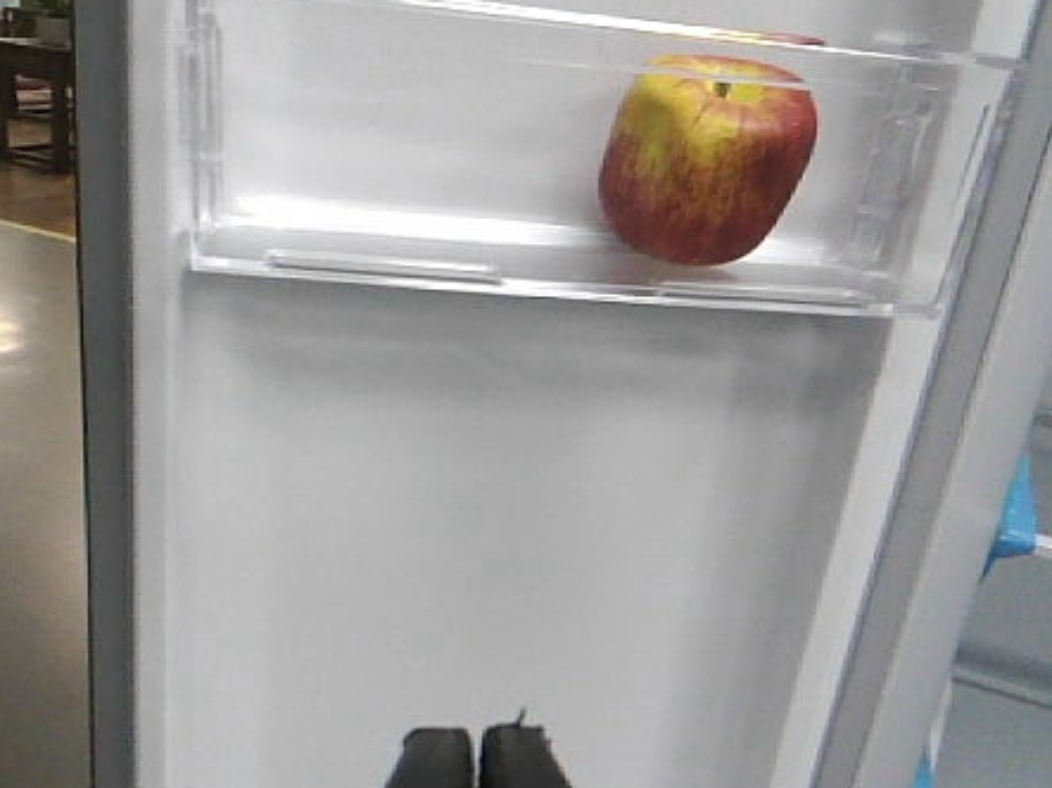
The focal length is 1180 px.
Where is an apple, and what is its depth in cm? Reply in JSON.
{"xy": [711, 148], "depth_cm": 39.6}
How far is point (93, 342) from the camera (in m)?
0.45
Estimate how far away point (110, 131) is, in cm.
41.6
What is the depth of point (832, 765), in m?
0.61
